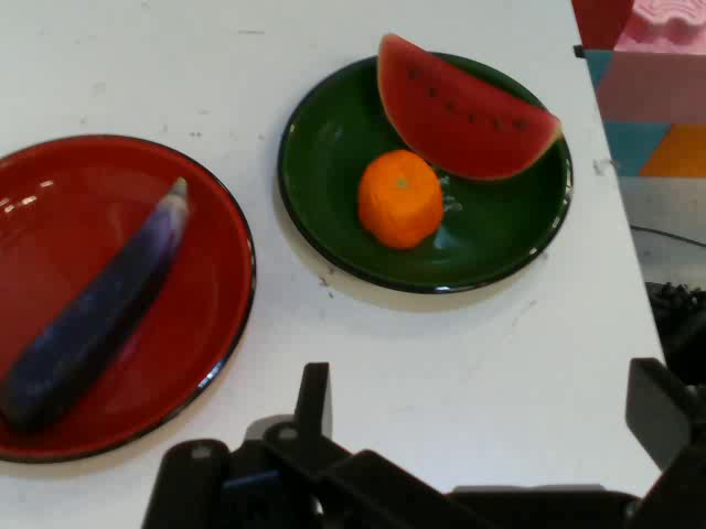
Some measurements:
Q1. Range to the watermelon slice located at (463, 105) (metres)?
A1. Somewhere near 0.485 metres.

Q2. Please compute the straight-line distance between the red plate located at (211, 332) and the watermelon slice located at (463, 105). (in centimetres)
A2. 24.3 centimetres or so.

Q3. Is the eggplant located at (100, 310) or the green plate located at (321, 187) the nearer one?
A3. Pretty sure it's the eggplant.

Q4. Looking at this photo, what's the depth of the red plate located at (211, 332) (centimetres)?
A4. Its depth is about 46.4 centimetres.

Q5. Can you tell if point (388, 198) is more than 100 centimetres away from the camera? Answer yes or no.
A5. No

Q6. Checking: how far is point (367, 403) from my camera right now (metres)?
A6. About 0.447 metres.

